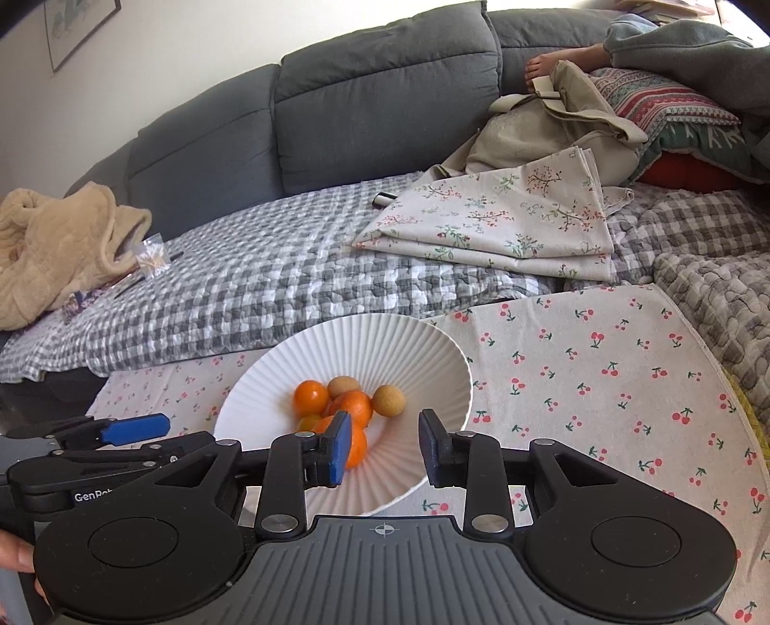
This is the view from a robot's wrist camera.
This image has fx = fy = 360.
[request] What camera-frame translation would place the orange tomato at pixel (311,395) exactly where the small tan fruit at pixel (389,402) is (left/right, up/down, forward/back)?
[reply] right: 2.5 inches, down: 0.1 inches and back: 0.3 inches
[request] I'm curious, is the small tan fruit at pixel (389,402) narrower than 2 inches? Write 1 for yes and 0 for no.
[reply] 1
